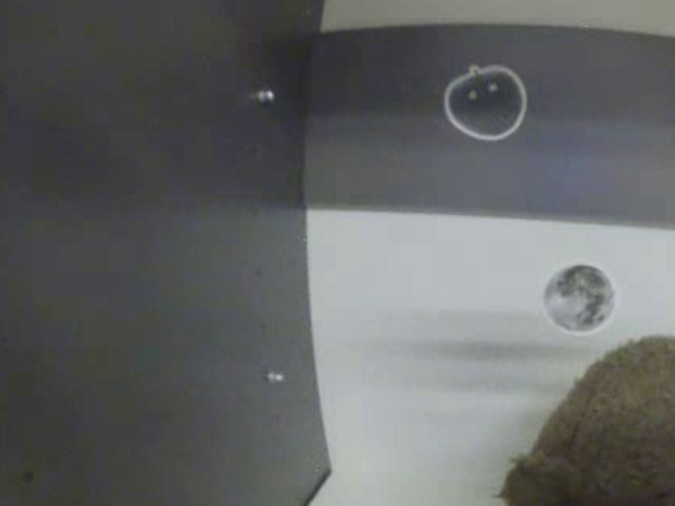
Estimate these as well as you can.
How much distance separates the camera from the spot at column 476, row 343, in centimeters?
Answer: Approximately 28.0 centimeters.
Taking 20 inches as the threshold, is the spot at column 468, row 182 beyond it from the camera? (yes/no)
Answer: No.
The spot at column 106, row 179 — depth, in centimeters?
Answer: Approximately 15.6 centimeters.
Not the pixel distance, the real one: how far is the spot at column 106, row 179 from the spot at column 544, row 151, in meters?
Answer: Approximately 0.207 meters.
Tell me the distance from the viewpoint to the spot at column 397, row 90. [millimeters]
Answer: Approximately 265 millimeters.
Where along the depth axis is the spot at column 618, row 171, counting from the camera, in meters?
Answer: Approximately 0.230 meters.
